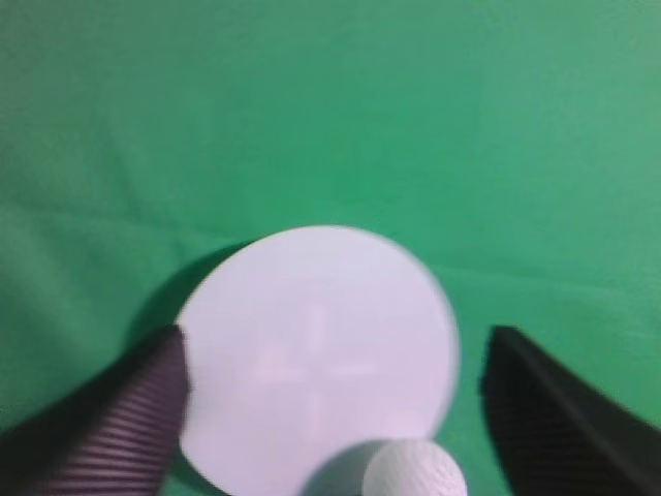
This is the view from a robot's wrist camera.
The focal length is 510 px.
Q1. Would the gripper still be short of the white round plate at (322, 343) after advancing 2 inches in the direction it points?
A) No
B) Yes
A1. B

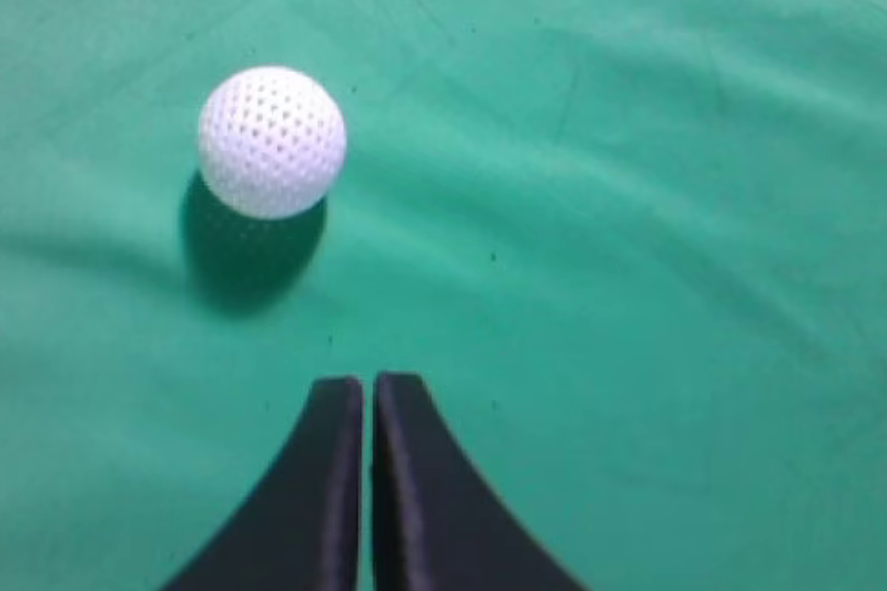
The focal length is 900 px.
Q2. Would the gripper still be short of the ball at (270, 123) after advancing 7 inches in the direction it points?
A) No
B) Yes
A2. A

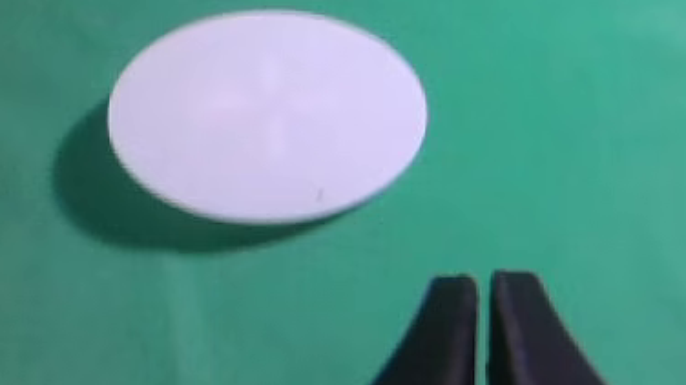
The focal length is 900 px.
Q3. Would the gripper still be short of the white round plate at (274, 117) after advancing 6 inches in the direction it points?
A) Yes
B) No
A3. A

